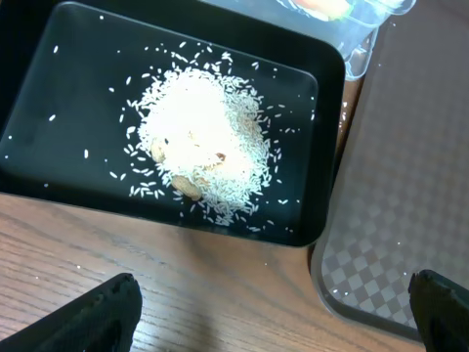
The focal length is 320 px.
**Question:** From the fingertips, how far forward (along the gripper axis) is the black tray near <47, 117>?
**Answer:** 17.8 centimeters.

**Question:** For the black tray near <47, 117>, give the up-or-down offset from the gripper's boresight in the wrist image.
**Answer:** Up: 0.3 centimeters.

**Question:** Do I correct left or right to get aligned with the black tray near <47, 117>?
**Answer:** Left.

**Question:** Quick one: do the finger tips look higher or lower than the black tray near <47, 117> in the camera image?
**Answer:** Lower.

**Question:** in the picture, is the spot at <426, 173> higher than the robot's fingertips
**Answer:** Yes.

